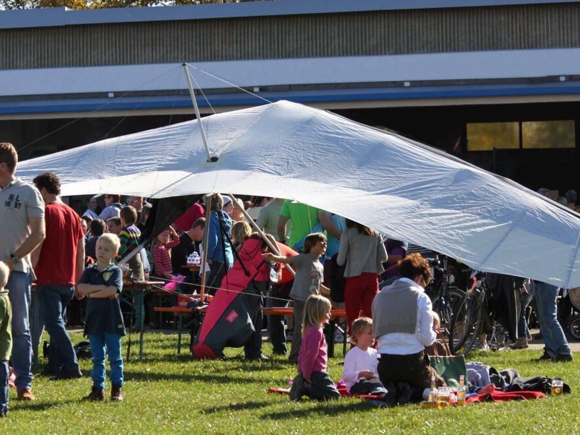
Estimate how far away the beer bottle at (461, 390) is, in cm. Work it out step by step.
Opposite edges: (461, 375), (461, 405)
Actual span: about 24.7 cm
Apparent span = 405 - 375 = 30 px
Focal length: about 1830 px
Depth = focal length * actual span / apparent span = 1830 * 24.7 / 30 = 1506.7 cm
